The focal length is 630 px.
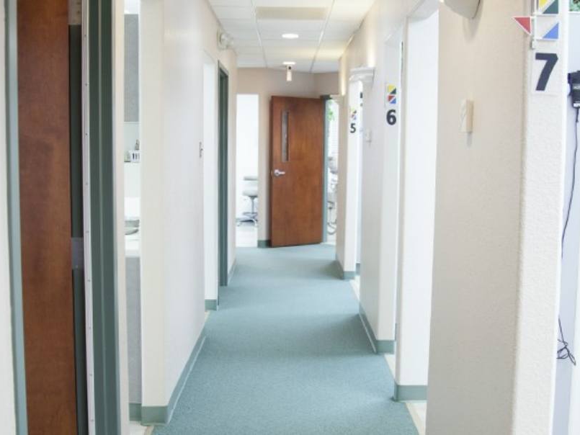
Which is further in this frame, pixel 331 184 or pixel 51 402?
pixel 331 184

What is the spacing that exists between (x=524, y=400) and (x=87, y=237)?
135 centimetres

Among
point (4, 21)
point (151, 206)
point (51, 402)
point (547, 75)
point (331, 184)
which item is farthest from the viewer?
point (331, 184)

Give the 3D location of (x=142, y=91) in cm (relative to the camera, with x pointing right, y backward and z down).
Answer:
(-67, -289, -58)

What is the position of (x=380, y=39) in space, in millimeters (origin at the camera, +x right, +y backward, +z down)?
(577, -4053, -1142)

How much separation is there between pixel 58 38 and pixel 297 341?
2976 mm

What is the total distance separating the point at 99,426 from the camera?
82.8 inches

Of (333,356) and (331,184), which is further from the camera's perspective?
(331,184)

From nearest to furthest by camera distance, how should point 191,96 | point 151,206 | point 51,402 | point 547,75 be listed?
point 547,75 → point 51,402 → point 151,206 → point 191,96

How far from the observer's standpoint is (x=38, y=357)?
1.98 m

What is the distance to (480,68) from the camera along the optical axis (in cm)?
181

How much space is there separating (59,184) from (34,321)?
0.43 m

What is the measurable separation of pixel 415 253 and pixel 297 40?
3438mm

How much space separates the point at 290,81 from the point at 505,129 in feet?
22.6

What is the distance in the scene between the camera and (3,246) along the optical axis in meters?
1.20

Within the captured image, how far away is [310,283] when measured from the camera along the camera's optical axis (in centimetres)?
626

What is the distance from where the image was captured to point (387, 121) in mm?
3743

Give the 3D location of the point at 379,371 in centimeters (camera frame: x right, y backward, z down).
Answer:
(54, -383, 94)

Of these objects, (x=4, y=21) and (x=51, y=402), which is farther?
(x=51, y=402)

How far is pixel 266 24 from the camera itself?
5283 mm

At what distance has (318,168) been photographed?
8.61m

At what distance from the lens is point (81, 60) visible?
1939mm

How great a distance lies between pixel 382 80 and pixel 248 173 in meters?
7.14
